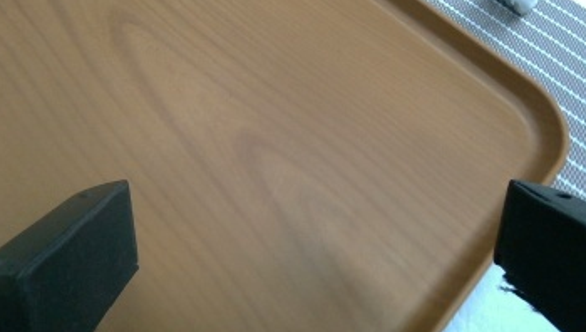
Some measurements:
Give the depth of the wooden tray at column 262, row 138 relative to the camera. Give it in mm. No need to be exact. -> 169 mm
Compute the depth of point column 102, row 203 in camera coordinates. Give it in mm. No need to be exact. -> 75 mm
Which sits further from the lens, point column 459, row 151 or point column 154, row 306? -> point column 459, row 151
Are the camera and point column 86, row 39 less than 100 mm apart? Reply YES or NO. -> NO
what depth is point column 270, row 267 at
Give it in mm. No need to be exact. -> 147 mm
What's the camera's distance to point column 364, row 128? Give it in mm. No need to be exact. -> 176 mm
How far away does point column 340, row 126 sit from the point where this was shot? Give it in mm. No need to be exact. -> 175 mm
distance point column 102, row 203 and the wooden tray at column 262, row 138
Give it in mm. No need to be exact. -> 99 mm
